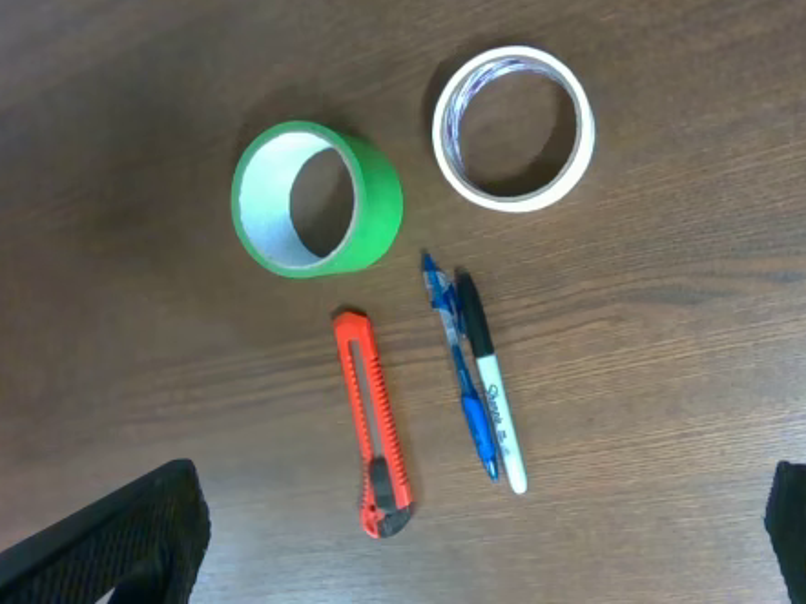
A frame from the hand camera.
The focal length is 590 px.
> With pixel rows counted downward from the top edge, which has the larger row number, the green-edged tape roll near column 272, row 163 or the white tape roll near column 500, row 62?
the green-edged tape roll
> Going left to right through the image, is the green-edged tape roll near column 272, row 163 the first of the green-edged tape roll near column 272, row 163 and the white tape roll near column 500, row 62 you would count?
yes
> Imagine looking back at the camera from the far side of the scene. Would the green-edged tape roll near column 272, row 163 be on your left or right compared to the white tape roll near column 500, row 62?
right
